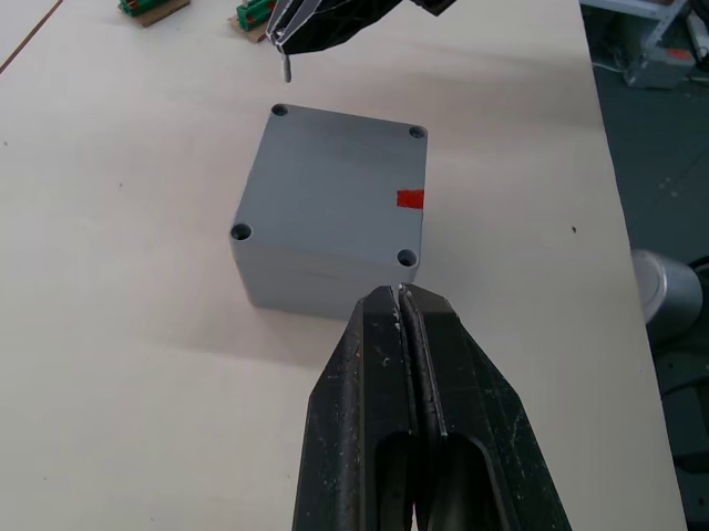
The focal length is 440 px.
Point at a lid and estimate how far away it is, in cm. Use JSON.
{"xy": [332, 183], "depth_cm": 16.9}
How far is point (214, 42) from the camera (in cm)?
29.5
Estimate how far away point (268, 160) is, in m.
0.170
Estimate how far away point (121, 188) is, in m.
0.229
